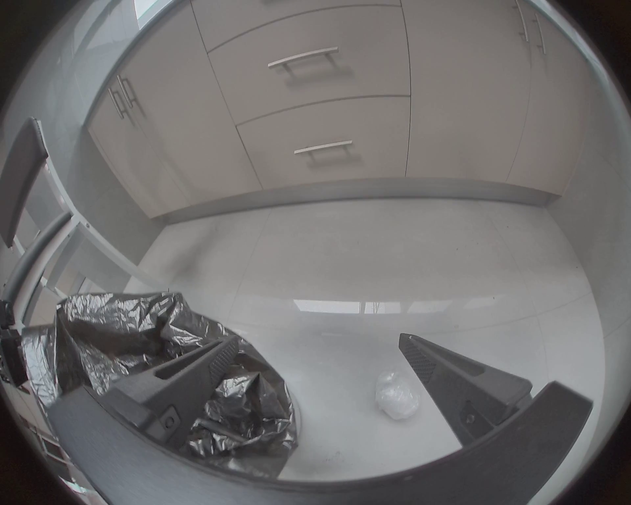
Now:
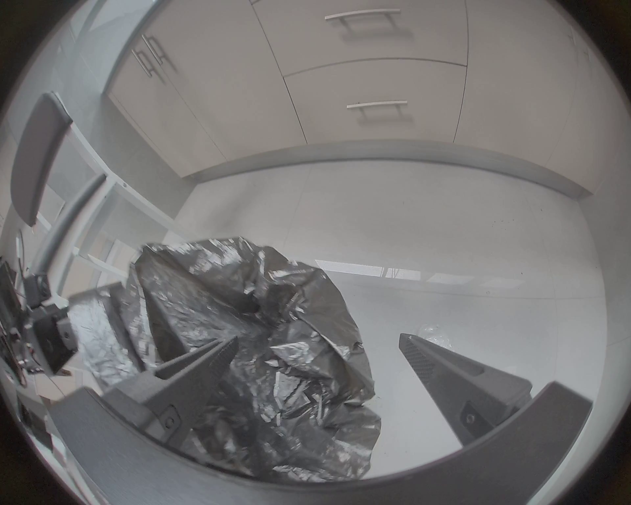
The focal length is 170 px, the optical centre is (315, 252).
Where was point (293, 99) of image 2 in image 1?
[246, 146]
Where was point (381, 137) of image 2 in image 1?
[332, 179]
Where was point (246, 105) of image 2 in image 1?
[205, 151]
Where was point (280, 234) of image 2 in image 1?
[234, 281]
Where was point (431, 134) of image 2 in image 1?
[381, 171]
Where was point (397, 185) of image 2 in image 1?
[351, 226]
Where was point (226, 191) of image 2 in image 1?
[190, 235]
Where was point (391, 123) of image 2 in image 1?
[340, 164]
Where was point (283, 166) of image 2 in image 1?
[245, 210]
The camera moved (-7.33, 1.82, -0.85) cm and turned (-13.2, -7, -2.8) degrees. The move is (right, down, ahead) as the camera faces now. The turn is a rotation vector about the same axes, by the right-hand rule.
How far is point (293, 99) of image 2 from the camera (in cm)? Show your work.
Same point in image 1: (246, 146)
Lens distortion: too large to triangulate
Depth by eye: about 37.3 cm
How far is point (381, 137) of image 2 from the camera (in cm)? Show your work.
Same point in image 1: (332, 179)
Lens distortion: too large to triangulate
Depth by eye: about 42.5 cm
